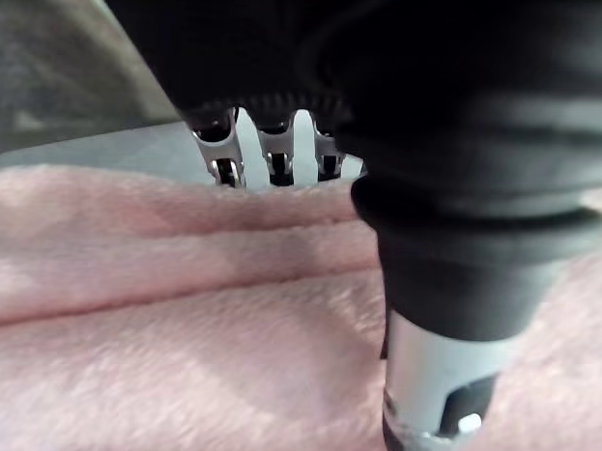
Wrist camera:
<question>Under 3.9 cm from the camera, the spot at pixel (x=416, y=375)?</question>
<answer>Nope</answer>
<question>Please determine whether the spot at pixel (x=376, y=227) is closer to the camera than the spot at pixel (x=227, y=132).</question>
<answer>Yep</answer>
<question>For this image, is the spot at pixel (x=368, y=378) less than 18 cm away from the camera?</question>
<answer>Yep</answer>
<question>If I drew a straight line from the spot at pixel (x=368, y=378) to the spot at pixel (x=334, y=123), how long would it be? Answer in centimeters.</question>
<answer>9.1</answer>
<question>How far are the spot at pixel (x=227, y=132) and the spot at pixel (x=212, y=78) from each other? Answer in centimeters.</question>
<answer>3.9</answer>
